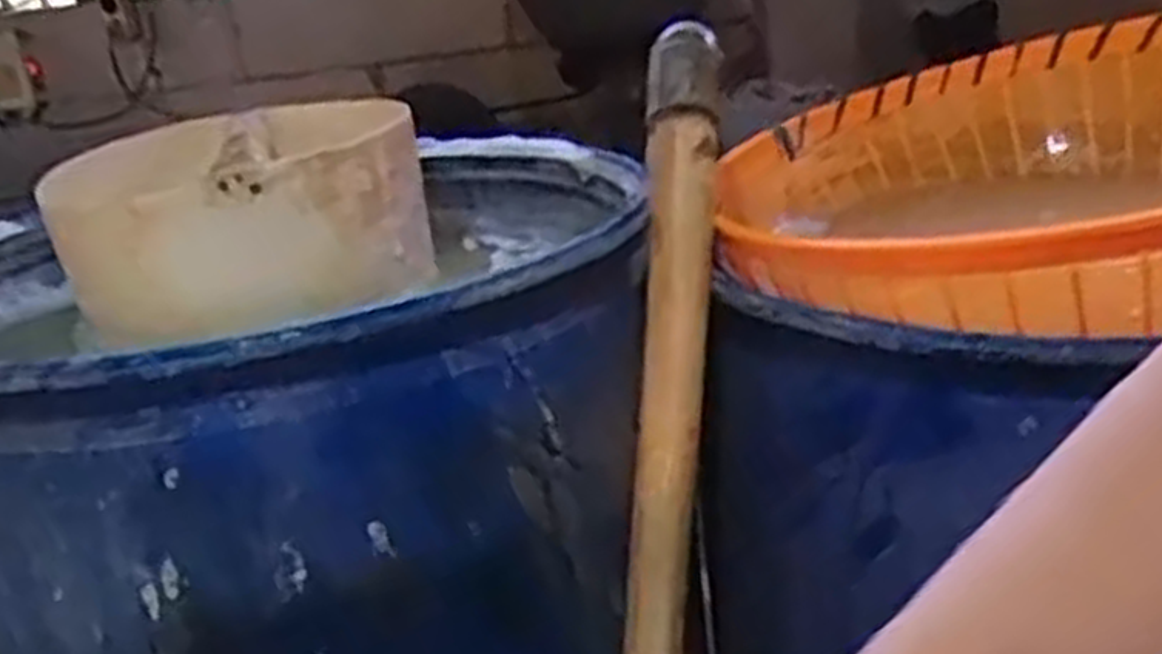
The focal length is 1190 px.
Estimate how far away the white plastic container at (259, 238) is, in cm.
93.3
